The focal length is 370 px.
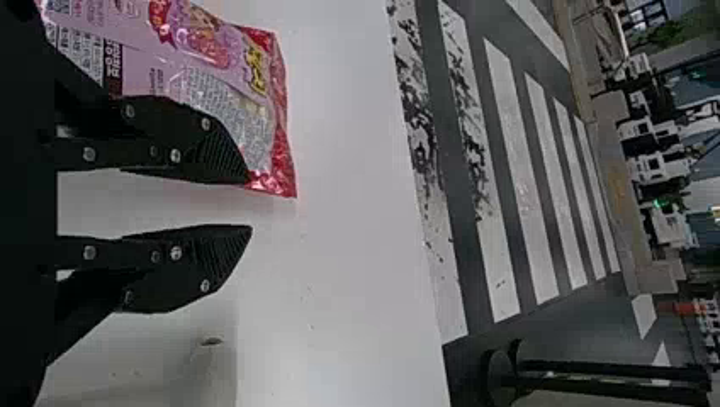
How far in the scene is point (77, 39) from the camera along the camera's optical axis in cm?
20.9

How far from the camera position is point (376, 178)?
48.3cm

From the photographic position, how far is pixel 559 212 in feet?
11.974

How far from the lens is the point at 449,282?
76.12 inches

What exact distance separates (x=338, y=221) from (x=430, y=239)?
152.9 cm

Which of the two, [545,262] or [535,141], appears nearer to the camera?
[545,262]

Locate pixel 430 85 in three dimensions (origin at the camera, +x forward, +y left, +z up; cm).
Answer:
(226.9, -39.8, 71.8)

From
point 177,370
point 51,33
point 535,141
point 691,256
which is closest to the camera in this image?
point 51,33

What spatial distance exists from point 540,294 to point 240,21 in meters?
3.009

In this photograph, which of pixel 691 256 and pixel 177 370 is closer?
pixel 177 370

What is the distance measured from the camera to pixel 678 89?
9328 millimetres

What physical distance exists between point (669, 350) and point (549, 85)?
5899 mm

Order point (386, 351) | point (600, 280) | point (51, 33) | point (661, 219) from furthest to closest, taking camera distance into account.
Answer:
point (661, 219) > point (600, 280) > point (386, 351) > point (51, 33)

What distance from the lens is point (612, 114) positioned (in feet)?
18.599

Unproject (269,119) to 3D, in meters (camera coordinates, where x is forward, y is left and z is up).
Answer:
(0.331, 0.087, 0.074)

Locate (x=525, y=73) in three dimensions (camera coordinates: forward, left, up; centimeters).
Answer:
(386.0, -168.1, 135.2)

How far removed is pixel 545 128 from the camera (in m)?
3.985

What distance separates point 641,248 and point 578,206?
2.656 metres

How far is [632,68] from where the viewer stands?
24.274 feet

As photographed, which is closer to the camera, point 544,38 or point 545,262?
point 545,262

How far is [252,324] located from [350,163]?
0.727 feet

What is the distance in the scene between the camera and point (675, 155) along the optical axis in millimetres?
7529

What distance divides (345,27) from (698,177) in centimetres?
1389.8
